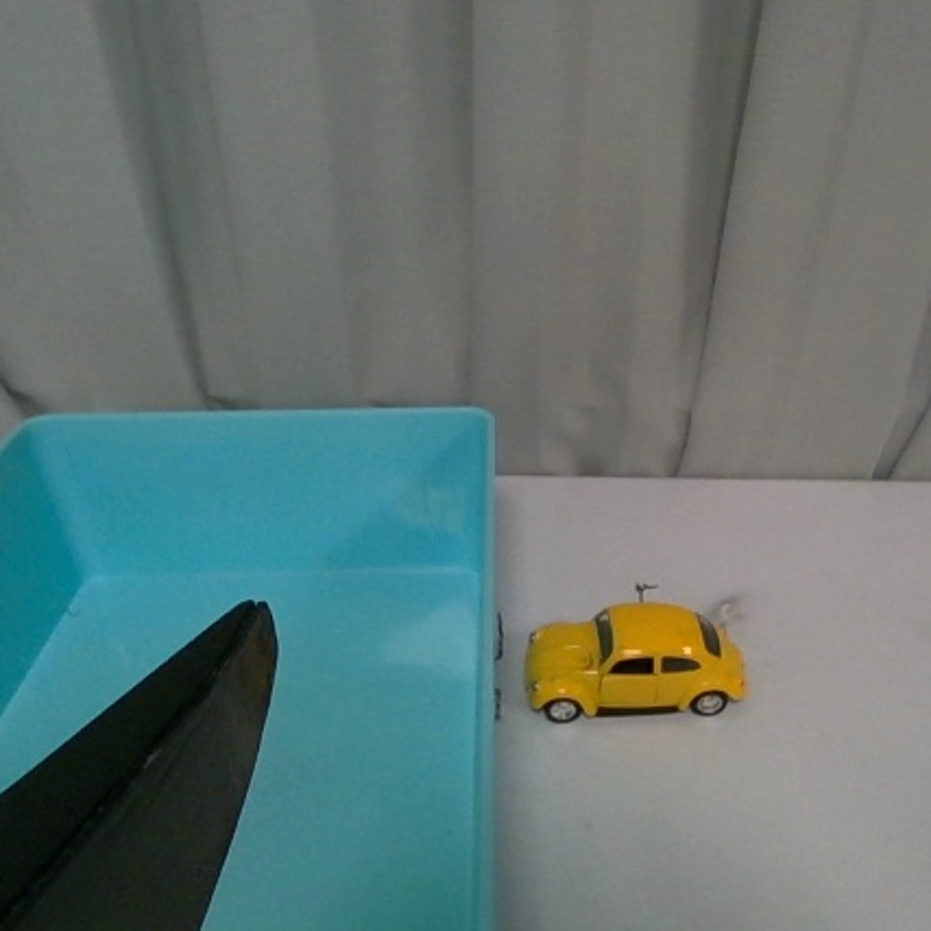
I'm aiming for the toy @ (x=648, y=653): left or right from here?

right

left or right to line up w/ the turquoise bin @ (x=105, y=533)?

left

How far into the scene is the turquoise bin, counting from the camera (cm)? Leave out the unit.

47.6

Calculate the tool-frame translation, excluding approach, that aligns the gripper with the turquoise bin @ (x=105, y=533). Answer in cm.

24.3 left / 22.0 down

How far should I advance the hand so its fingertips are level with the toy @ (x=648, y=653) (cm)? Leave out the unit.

21.3

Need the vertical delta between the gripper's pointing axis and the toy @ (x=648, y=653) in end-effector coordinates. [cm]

21.8 down

